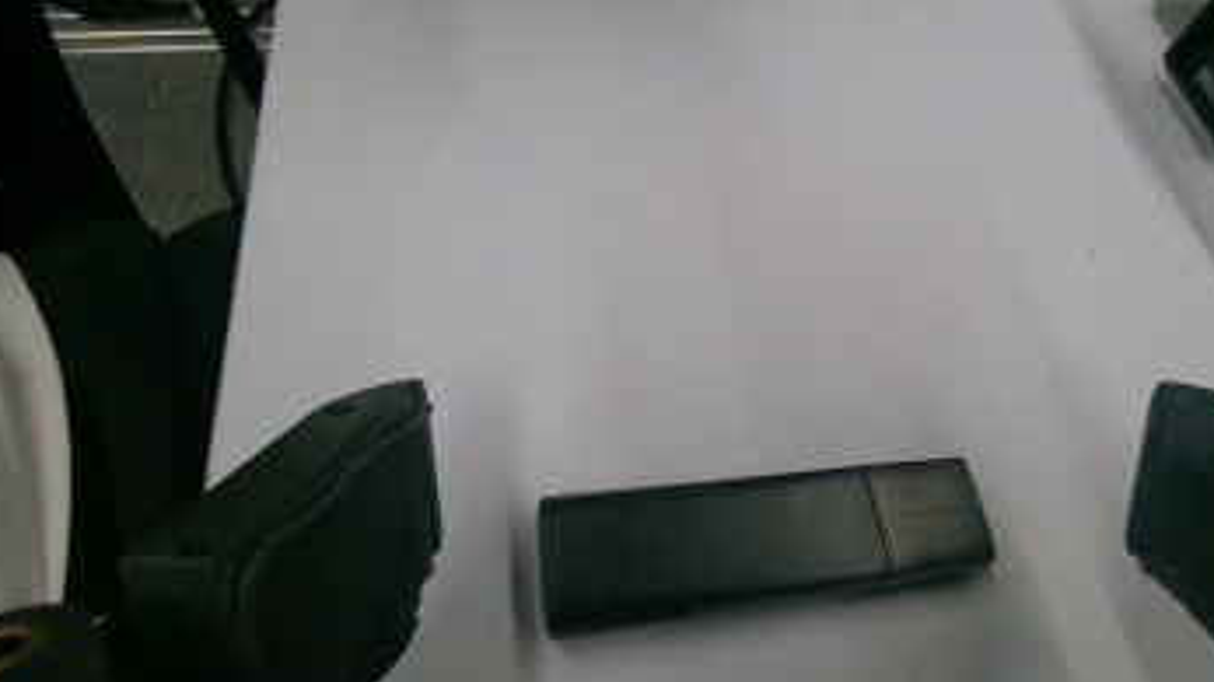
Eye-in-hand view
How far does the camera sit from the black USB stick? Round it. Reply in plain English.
The depth is 0.10 m.
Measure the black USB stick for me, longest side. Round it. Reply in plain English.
My estimate is 0.06 m.
